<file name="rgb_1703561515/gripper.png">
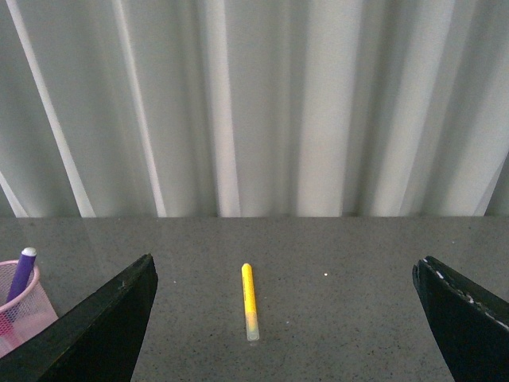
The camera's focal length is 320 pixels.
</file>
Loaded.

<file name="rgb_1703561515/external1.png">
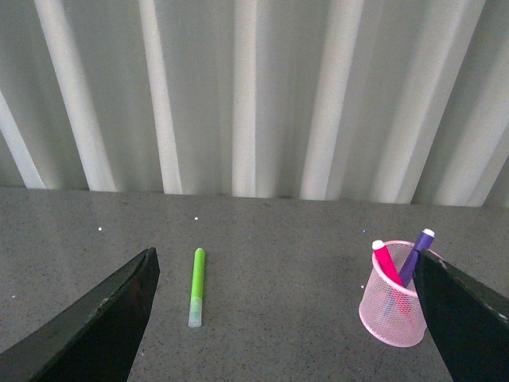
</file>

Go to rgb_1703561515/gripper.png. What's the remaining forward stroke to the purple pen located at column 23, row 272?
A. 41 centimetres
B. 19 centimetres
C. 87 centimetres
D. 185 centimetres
B

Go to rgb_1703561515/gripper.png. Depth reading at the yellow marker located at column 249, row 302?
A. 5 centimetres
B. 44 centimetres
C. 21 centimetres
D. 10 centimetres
B

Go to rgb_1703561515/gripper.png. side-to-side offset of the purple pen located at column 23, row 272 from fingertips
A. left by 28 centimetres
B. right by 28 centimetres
A

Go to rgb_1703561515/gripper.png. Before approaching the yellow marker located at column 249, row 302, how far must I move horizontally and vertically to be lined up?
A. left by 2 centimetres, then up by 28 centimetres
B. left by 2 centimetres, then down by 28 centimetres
B

